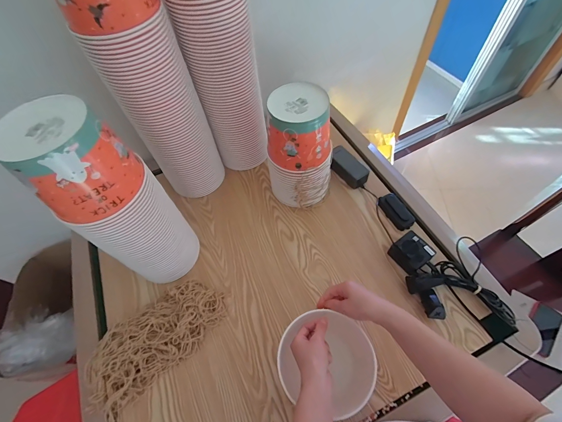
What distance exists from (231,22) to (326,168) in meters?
0.380

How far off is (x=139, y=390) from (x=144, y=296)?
201 mm

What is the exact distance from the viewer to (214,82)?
649 mm

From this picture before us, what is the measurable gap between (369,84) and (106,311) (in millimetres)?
1399

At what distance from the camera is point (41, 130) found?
1.266 ft

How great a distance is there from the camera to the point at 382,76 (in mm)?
1330

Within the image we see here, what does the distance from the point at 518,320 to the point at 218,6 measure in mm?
899

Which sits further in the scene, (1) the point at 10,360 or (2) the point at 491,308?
(1) the point at 10,360

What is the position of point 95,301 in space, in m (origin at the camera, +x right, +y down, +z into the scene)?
(-0.460, 0.224, 0.694)

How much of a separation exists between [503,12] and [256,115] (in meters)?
1.878

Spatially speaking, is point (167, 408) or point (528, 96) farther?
point (528, 96)

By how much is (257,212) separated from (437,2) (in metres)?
1.095

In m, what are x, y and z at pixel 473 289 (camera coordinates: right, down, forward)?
(0.423, 0.173, 0.617)

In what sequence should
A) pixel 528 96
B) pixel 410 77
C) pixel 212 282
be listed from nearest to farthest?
pixel 212 282, pixel 410 77, pixel 528 96

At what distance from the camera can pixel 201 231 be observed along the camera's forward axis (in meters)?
0.773

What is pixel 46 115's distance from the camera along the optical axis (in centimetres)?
39.8

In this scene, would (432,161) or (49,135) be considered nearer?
(49,135)

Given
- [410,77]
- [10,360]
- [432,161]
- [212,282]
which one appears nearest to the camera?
[212,282]

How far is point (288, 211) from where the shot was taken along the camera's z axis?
0.783m

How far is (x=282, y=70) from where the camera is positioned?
55.83 inches

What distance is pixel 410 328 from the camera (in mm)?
417

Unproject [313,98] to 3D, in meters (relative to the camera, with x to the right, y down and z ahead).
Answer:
(0.069, -0.241, 0.601)

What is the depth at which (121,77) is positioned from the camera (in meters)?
0.526
